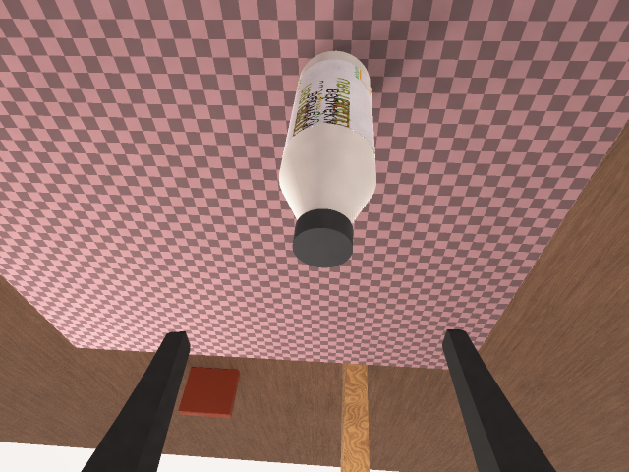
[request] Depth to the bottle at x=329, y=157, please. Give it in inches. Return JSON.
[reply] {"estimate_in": 7.8}
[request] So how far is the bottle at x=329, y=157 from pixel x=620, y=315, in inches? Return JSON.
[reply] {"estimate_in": 78.2}
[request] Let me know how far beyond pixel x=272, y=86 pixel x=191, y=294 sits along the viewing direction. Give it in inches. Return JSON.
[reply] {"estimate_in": 9.2}
